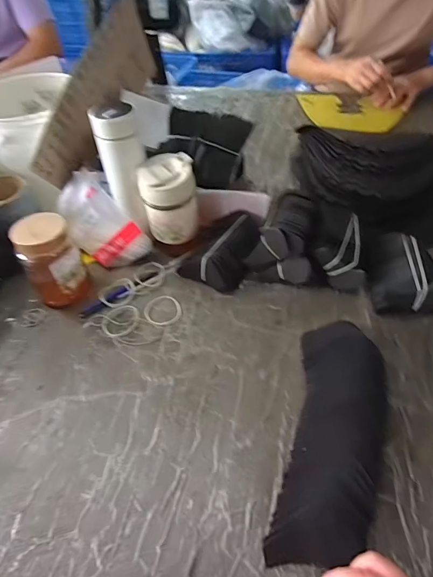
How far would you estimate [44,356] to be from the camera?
0.522m

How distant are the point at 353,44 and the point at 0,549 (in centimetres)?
138.2

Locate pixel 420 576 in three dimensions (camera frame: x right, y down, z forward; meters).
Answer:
(0.184, 0.260, 0.333)

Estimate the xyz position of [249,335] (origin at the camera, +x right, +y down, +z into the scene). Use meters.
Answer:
(0.047, 0.066, 0.526)

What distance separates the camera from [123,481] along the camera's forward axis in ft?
1.309

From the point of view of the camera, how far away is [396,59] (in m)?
1.166

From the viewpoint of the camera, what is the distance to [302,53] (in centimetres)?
110.2

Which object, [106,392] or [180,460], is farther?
[106,392]

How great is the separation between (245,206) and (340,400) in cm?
36.2

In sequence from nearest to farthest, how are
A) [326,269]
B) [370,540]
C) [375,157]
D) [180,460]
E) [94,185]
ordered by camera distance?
1. [370,540]
2. [180,460]
3. [326,269]
4. [94,185]
5. [375,157]

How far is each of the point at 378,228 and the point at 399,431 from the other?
0.340m

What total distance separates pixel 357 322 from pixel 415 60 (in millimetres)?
1056

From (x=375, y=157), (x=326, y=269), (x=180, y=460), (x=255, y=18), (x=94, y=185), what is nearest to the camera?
(x=180, y=460)

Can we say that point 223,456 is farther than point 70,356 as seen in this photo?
No

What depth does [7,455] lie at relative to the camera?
420mm

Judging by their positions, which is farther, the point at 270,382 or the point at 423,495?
the point at 270,382

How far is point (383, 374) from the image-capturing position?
1.475 feet

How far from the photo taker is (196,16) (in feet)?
7.698

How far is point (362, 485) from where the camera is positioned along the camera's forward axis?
367mm

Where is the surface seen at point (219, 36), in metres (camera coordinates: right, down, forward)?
(0.018, -1.552, 2.273)

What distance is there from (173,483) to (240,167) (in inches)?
19.70

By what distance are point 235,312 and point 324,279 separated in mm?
149

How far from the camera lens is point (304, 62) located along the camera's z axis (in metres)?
1.100
